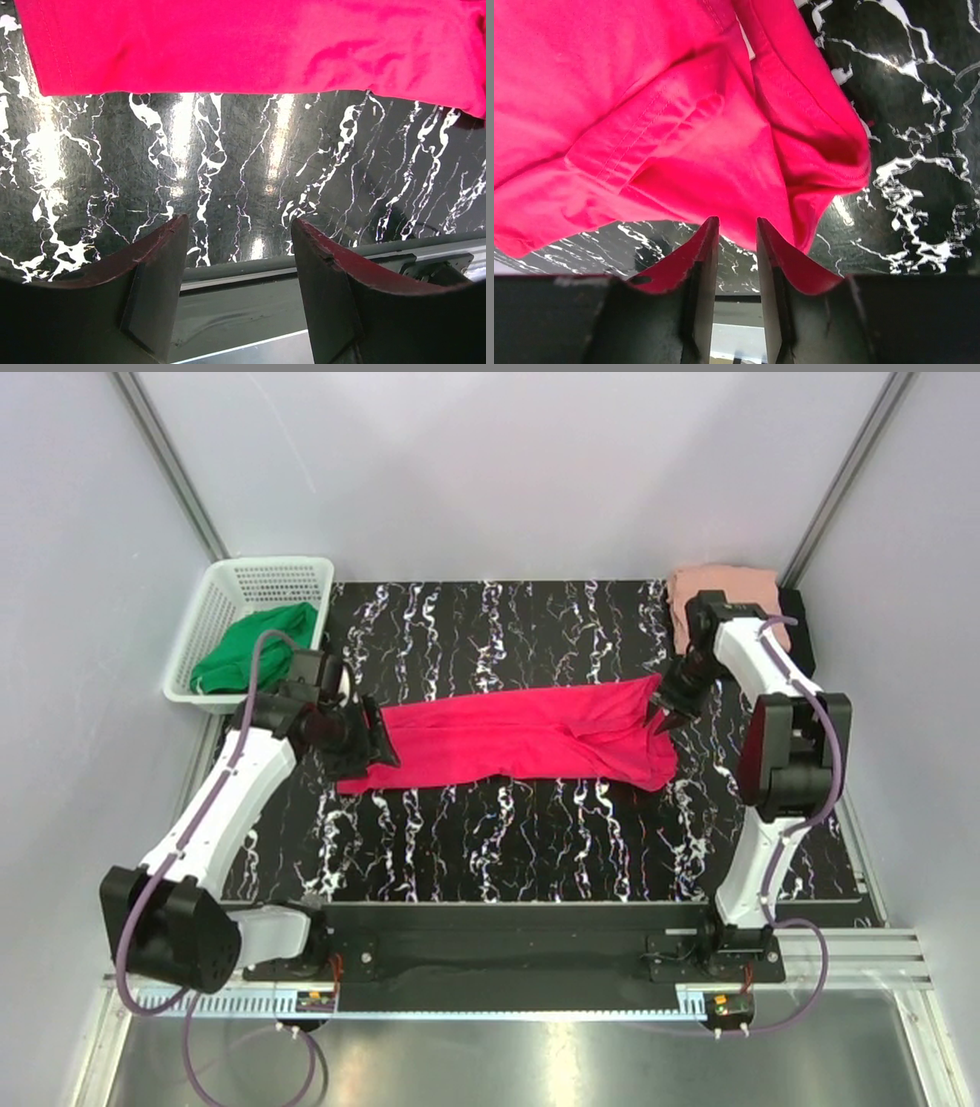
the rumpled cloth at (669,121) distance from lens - 18.3 centimeters.
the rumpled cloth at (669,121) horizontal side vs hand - Left.
